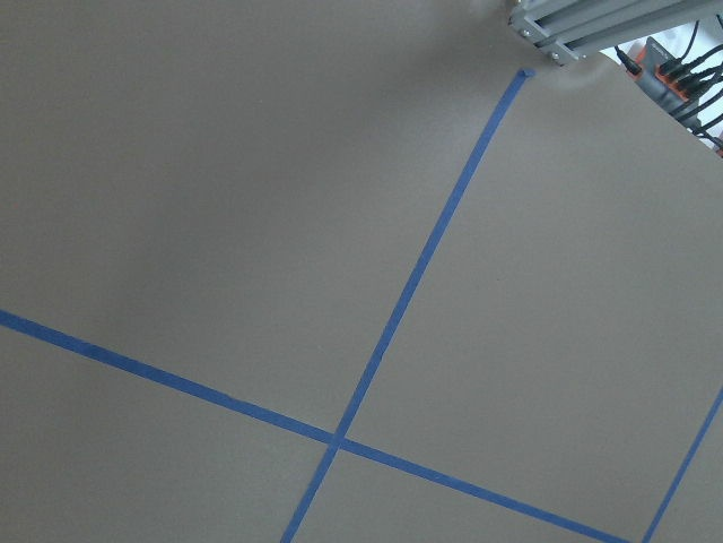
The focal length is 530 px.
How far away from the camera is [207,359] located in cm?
40.2

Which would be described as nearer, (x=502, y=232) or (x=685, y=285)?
(x=502, y=232)

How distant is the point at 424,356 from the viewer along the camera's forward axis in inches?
18.04

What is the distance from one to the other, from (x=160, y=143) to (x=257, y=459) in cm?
25.5

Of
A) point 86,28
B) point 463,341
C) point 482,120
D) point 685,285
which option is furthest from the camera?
point 685,285

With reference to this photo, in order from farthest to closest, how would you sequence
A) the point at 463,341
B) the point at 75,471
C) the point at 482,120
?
1. the point at 463,341
2. the point at 482,120
3. the point at 75,471

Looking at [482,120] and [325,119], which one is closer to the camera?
[325,119]

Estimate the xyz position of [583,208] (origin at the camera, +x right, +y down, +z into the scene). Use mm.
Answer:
(204, -61, 483)

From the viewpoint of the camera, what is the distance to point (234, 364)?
40.9cm

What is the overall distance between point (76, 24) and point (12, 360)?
230 mm

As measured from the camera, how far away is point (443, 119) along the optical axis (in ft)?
1.406

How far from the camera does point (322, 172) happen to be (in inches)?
16.00

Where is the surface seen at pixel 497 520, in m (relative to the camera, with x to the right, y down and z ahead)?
(0.132, 0.239, 0.511)

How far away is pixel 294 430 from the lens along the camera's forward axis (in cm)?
43.2

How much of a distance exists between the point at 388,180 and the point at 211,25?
16.9 cm

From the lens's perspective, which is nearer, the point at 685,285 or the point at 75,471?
the point at 75,471

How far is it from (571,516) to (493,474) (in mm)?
113

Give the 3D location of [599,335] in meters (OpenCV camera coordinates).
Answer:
(0.231, 0.059, 0.512)

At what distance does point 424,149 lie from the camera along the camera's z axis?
428mm

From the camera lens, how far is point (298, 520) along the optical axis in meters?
0.446

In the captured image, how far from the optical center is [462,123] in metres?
0.434

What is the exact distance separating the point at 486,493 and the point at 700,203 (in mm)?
357

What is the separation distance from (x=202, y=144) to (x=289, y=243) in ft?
0.314
